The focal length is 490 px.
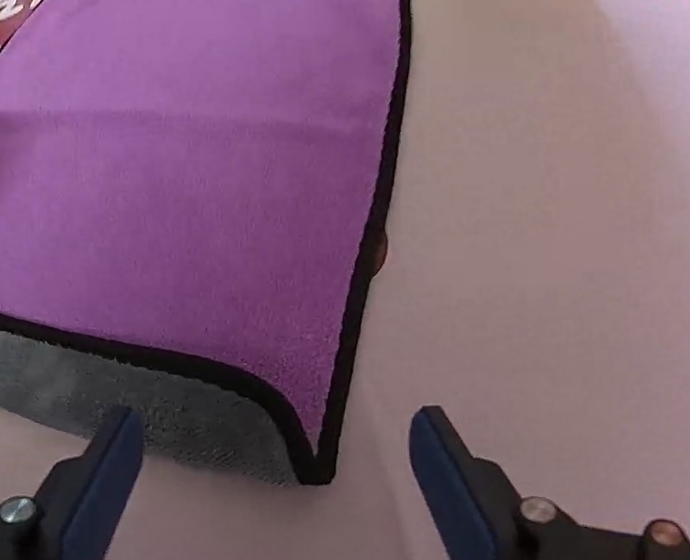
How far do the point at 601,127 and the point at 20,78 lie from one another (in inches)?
14.18

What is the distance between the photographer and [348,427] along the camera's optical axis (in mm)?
175

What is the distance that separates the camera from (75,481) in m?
0.075

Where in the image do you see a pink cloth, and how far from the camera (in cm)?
(590, 217), 21.1 cm

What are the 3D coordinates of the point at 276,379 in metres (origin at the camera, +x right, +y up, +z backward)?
(-0.025, -0.037, -0.178)

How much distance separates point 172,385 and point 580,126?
238 mm

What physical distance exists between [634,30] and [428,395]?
0.306 meters

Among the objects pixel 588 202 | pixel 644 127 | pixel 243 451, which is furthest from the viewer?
pixel 644 127

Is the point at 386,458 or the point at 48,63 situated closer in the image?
the point at 386,458

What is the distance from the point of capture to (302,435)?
0.149 metres

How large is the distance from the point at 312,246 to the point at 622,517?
6.99 inches

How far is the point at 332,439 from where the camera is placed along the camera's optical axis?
0.170m

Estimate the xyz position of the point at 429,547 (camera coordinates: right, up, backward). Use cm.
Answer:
(3.5, -9.8, -15.8)

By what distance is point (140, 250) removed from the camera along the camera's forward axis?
19.8 cm

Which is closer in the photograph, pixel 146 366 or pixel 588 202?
pixel 146 366

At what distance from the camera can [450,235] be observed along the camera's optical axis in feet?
0.675

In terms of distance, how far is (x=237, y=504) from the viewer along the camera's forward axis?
0.163 meters

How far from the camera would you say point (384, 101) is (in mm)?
229
